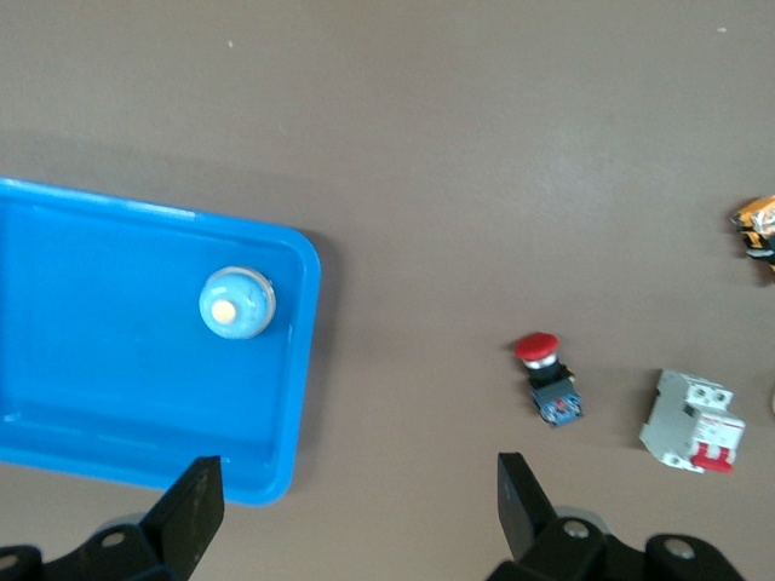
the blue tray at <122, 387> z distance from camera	18 inches
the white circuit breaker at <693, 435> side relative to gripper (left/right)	right
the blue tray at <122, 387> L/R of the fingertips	left
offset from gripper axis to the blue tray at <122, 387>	left: 10 inches; down: 3 inches
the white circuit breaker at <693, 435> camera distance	15 inches
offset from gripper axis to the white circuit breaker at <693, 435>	right: 10 inches; down: 3 inches
